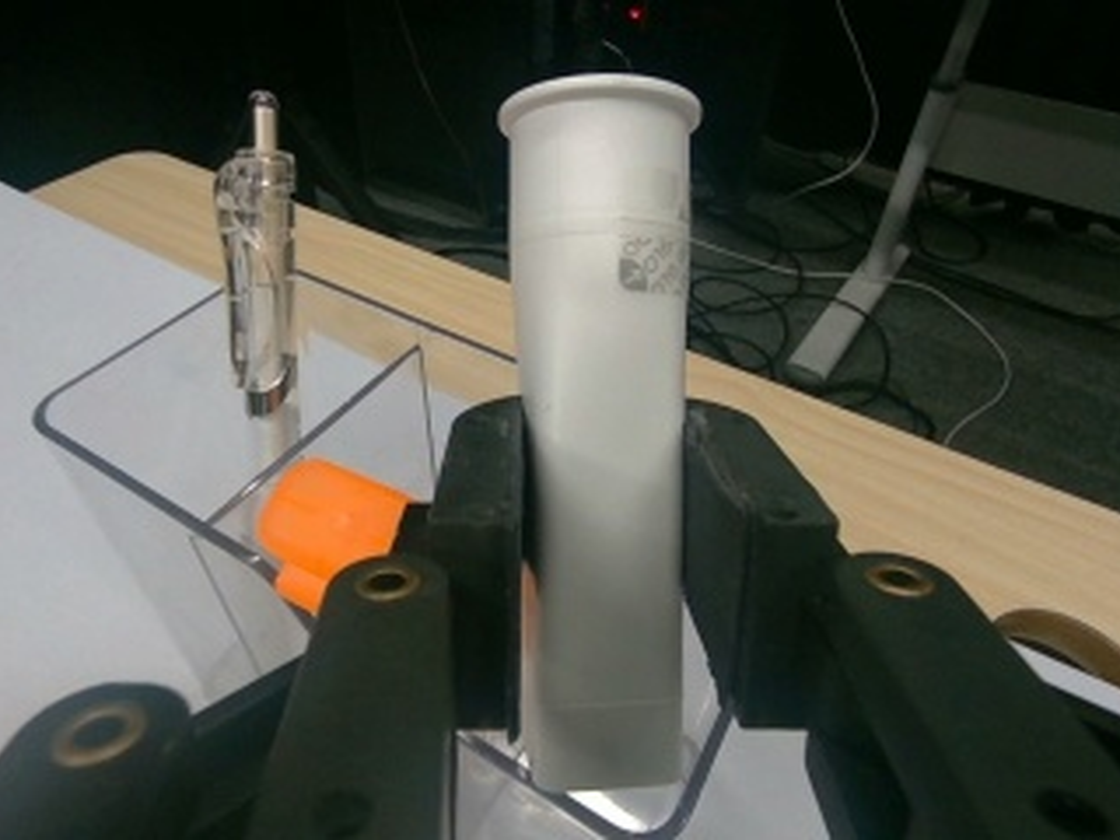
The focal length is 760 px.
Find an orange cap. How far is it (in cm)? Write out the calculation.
Location: (327, 526)
Endpoints: (290, 600), (356, 469)
Span in pixels = sqrt((356 - 290)**2 + (600 - 469)**2) = 147 px
Physical span ~ 2.1 cm
Distance = focal length * physical span / span in pixels = 760 * 2.1 / 147 = 10.9 cm
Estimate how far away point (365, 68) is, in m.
1.412
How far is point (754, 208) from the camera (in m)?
1.664
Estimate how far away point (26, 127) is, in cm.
105.8
